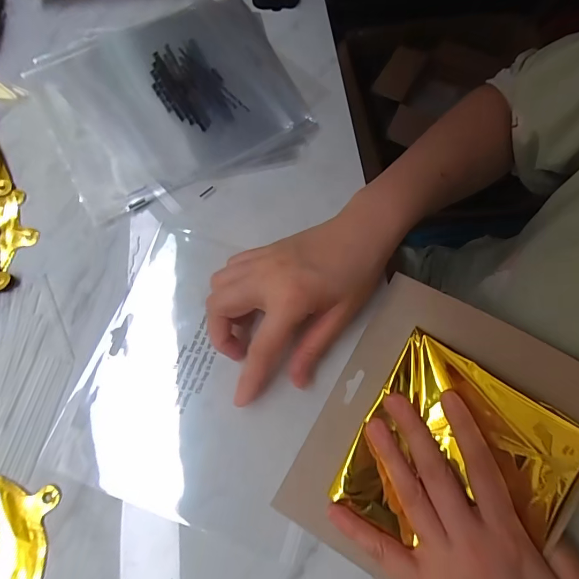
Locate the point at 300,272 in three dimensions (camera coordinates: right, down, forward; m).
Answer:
(0.008, -0.013, 0.255)

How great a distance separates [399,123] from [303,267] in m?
0.693

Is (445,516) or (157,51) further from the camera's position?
(157,51)

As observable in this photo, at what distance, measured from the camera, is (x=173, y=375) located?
30.4 centimetres

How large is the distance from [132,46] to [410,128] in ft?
2.030

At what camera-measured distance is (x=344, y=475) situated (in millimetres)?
269

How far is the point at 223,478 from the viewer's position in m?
0.283

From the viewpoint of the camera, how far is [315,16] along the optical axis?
0.396m

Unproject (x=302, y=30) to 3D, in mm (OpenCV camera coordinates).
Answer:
(14, -282, 387)

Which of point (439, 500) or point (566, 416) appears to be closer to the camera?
point (566, 416)

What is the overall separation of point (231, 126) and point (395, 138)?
579 mm

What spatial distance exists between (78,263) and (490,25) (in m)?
1.109

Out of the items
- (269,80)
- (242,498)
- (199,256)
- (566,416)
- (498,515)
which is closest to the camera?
(566,416)

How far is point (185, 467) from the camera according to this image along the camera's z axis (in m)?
0.286

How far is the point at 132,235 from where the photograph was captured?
13.08 inches

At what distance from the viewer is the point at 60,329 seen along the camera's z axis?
0.316 m

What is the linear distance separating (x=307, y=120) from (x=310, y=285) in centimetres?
18.6

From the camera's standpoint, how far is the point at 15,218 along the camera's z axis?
34.3cm

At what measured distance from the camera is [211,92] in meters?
0.366

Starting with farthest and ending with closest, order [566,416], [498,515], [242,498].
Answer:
[242,498] → [498,515] → [566,416]

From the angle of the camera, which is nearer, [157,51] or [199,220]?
[199,220]

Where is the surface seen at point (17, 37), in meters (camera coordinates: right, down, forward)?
(-0.287, -0.269, 0.400)

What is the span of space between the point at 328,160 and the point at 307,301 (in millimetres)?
157
